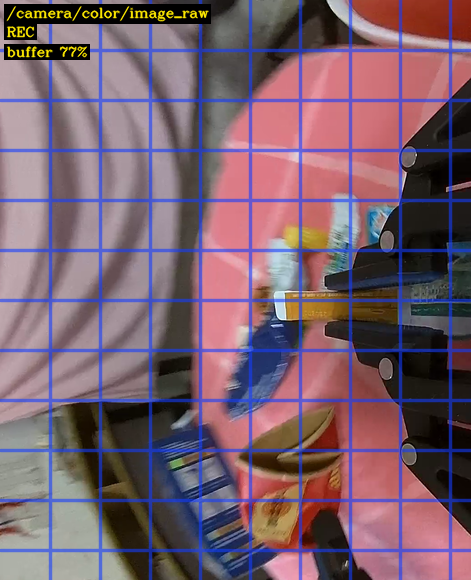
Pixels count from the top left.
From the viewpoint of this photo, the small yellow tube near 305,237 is 16.9cm away.
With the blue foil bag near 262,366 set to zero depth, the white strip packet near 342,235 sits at -4.1cm.
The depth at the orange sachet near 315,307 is 12.6cm.
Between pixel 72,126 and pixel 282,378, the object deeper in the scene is pixel 72,126.
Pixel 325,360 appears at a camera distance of 17.4cm.
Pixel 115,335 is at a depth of 98.5cm.
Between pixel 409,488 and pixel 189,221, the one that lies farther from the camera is pixel 189,221.
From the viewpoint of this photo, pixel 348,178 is 15.4cm away.
